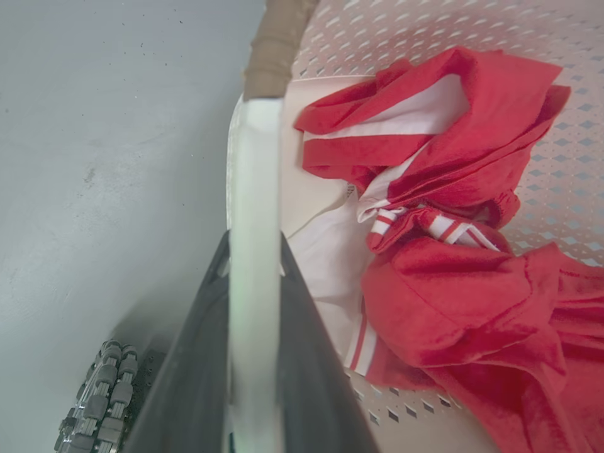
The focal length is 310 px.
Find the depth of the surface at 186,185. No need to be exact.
Seen from the camera, the surface at 186,185 lies at a depth of 0.41 meters.
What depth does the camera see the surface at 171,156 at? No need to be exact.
In this image, the depth of the surface at 171,156 is roughly 0.39 meters.
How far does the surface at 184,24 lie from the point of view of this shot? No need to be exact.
The surface at 184,24 lies at roughly 0.36 meters from the camera.
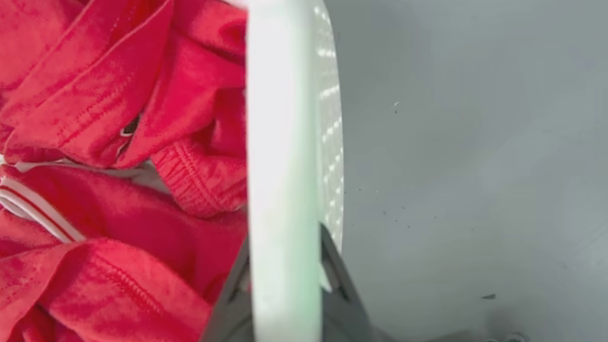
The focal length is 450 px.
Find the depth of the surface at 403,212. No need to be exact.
Seen from the camera, the surface at 403,212 lies at a depth of 0.44 meters.
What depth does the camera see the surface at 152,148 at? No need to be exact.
In this image, the depth of the surface at 152,148 is roughly 0.20 meters.
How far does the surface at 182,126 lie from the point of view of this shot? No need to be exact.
The surface at 182,126 lies at roughly 0.20 meters from the camera.
